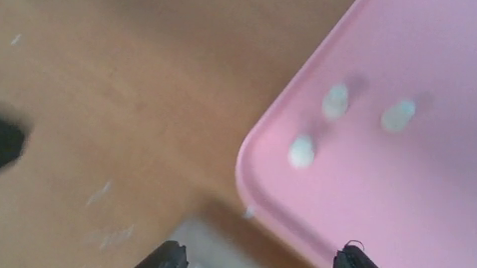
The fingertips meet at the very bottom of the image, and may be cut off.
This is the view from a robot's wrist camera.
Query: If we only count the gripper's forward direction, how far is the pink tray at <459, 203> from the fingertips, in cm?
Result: 11.4 centimetres
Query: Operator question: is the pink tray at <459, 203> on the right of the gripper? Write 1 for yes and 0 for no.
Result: 1
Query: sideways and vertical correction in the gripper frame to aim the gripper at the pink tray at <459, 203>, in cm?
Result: right: 11.3 centimetres, down: 6.5 centimetres
